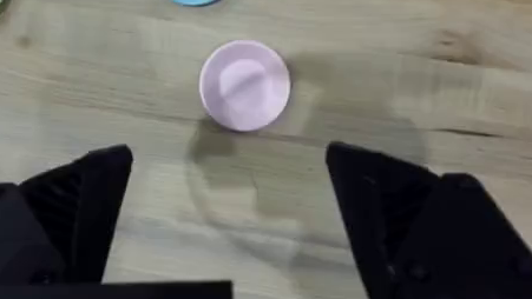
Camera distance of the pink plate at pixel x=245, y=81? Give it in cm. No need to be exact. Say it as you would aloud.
Thirty-eight centimetres.

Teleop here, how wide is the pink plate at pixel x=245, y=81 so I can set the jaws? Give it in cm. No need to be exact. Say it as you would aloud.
Eight centimetres.

